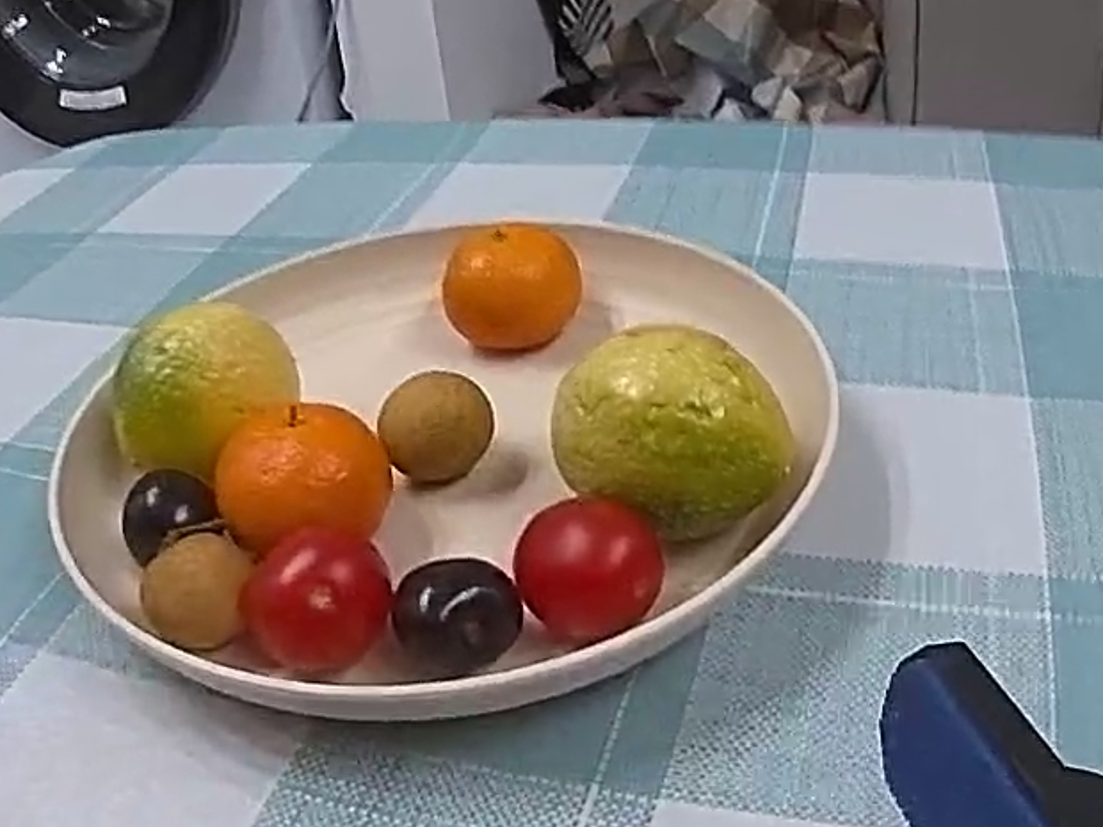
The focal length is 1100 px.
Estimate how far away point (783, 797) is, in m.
0.19
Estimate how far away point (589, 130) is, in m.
0.50
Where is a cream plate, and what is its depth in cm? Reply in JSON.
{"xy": [358, 308], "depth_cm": 36.4}
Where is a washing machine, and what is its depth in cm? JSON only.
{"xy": [120, 11], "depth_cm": 148.9}
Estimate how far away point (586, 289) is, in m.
0.35
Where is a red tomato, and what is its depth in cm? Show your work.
Pixel: (584, 566)
Edges: (524, 600), (656, 534)
Size in pixels = sqrt((656 - 524)^2 + (600 - 534)^2) = 148 px
Actual size: about 3.1 cm
Distance from the camera = focal length * actual size / size in pixels = 1100 * 3.1 / 148 = 23.0 cm
